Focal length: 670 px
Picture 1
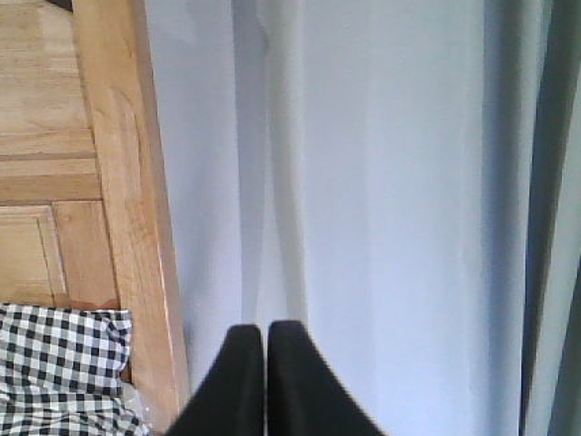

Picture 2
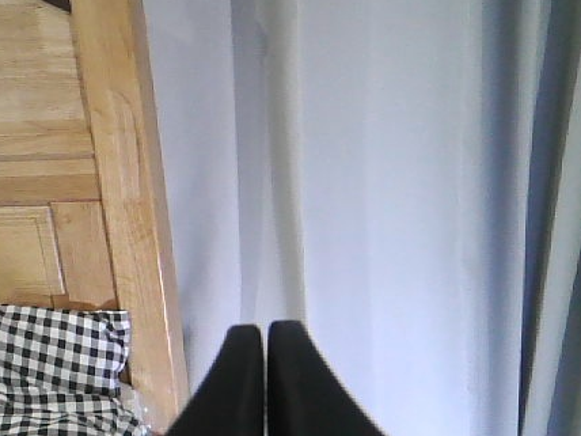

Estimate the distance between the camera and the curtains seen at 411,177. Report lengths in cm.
That's 85.7 centimetres.

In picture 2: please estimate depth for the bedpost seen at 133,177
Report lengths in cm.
Looks like 75.0 centimetres.

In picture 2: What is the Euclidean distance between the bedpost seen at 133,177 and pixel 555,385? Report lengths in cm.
About 76.1 centimetres apart.

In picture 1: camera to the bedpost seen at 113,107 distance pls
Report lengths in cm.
Approximately 72.1 centimetres.

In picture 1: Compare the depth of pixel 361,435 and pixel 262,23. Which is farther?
Pixel 262,23 is more distant.

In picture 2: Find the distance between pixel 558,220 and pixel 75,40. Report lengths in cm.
About 67.2 centimetres.

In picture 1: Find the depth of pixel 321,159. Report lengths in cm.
I'd say 82.2 centimetres.

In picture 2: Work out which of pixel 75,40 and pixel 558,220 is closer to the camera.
The closer one is pixel 75,40.

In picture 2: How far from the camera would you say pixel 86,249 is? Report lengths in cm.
Maybe 79.8 centimetres.

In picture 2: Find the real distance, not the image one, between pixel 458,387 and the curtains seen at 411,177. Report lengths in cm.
Around 29.5 centimetres, point to point.

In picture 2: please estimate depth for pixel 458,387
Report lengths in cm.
Maybe 92.4 centimetres.

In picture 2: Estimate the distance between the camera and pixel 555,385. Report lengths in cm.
Around 110.7 centimetres.

